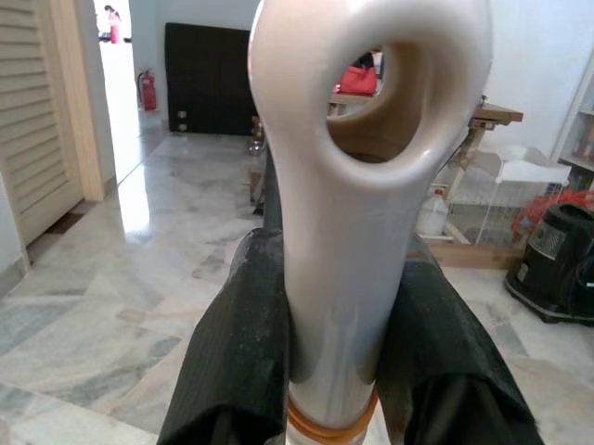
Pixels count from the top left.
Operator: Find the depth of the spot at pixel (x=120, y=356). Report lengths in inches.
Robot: 43.1
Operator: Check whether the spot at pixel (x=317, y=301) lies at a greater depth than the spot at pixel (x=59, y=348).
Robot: no
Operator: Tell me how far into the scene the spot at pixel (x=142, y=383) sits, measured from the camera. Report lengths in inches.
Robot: 40.2
